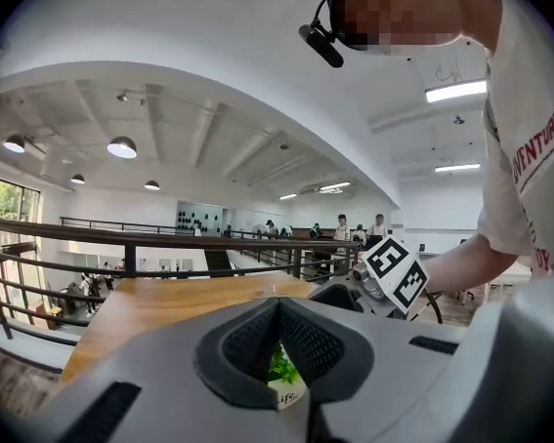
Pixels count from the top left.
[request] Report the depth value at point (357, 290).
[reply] 8.0 inches.
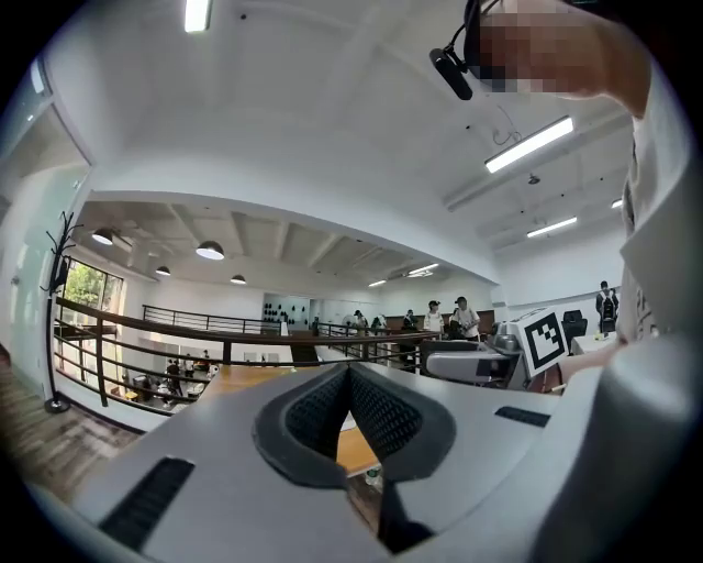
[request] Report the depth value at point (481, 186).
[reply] 89.5 inches.
